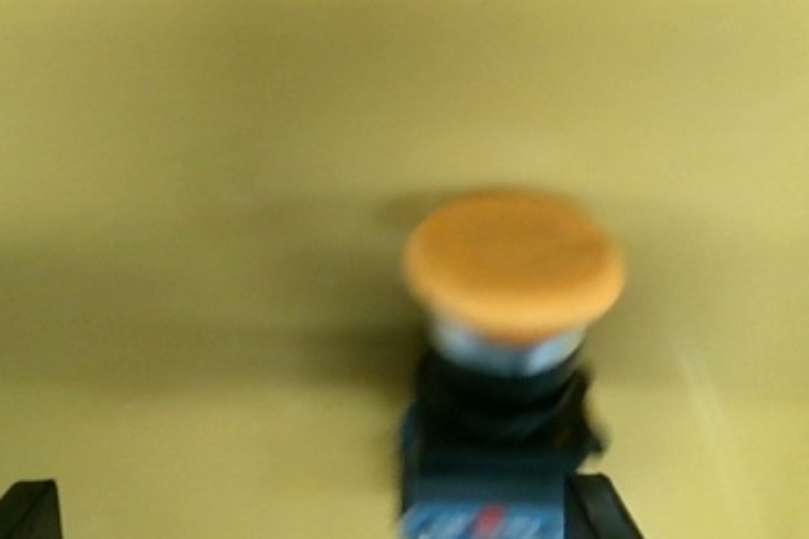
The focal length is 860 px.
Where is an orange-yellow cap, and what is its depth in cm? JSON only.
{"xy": [511, 310], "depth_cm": 14.7}
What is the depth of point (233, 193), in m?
0.173
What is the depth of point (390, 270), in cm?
17.9
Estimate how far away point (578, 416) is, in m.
0.170
